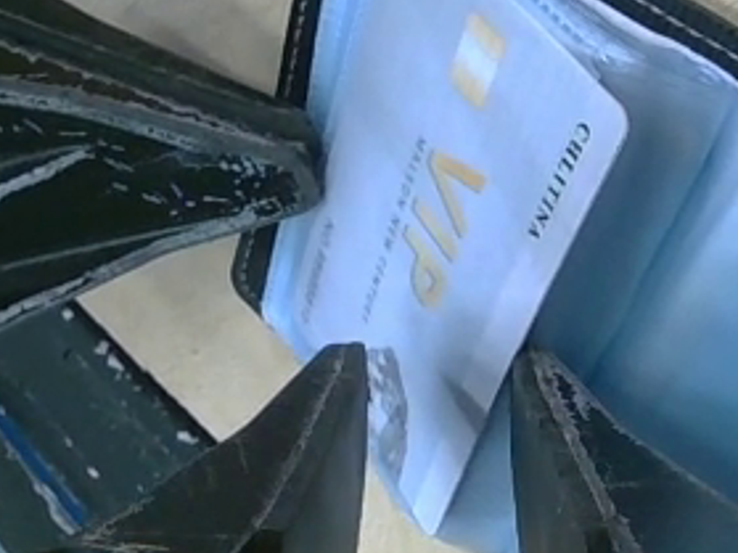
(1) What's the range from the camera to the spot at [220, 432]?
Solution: 9.6 inches
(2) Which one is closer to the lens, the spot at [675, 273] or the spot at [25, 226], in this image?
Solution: the spot at [675, 273]
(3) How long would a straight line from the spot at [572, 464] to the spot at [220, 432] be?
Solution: 6.2 inches
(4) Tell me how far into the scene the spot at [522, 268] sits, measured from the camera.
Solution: 5.2 inches
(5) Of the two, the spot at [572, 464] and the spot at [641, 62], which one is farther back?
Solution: the spot at [641, 62]
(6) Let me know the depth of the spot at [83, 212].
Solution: 6.9 inches
